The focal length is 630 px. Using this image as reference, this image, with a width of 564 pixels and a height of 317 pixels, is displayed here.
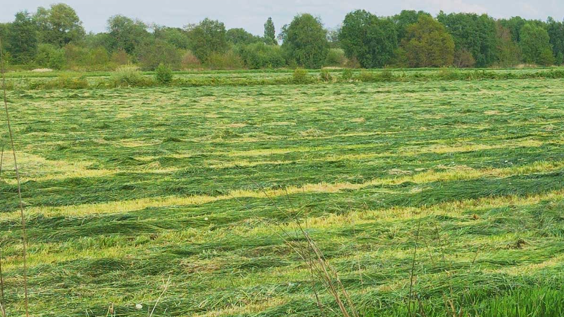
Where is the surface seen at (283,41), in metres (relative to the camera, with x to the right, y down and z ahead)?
(0.18, -13.89, 74.89)

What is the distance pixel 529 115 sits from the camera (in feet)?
57.0

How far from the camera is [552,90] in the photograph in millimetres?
28625

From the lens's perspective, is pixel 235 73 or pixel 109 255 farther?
pixel 235 73

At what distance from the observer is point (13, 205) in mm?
7287

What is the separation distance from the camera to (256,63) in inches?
2534

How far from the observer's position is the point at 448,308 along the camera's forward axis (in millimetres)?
3635

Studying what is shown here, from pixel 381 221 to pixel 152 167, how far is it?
4.56 meters

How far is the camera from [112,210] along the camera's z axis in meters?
7.17

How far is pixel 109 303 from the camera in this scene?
4.15 m

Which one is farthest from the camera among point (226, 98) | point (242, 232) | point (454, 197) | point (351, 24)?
point (351, 24)

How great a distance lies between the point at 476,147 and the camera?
11.7 meters

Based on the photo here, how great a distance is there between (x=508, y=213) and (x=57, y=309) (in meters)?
4.75

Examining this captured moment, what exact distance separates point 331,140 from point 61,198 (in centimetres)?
658

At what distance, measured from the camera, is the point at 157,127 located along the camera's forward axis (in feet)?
50.5

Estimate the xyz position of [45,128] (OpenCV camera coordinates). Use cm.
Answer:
(-576, -72, 1530)

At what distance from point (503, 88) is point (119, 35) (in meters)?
51.6

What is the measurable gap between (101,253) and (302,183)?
351cm

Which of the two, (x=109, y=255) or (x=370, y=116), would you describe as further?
(x=370, y=116)

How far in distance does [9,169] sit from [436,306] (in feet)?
25.3

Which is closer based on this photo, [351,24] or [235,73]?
[235,73]

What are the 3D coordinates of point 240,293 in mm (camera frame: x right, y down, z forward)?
(-290, 941, 4409)

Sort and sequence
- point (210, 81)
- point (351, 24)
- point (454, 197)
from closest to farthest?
point (454, 197), point (210, 81), point (351, 24)
